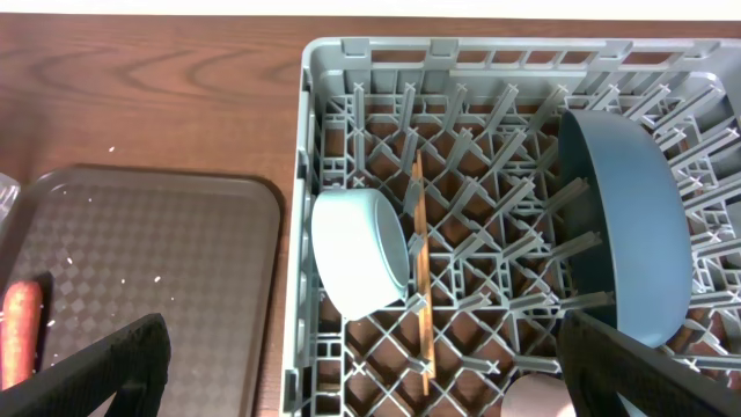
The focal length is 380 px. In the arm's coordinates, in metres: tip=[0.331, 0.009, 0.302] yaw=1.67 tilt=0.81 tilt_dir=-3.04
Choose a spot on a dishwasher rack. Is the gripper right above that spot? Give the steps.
Dishwasher rack: pixel (346, 70)
Spot straight below the gripper: (367, 355)
Offset right in the picture ≈ -0.026 m
Offset up in the picture ≈ 0.303 m
Picture right, in the arm's axes = (cos(yaw), sin(yaw)) = (cos(1.67), sin(1.67)) = (-0.099, 0.995)
Picture up, in the arm's axes = (-sin(yaw), cos(yaw)) = (-0.995, -0.099)
Move = offset right × picture right + offset up × picture up = -0.026 × (-0.099, 0.995) + 0.303 × (-0.995, -0.099) = (-0.299, -0.056) m
Target = tip + move = (0.331, 0.009) + (-0.299, -0.056) = (0.032, -0.047) m
Length of the move = √((-0.299)² + (-0.056)²) = 0.304 m
Lined up (within 0.02 m)? 0.304 ≥ 0.02, so no
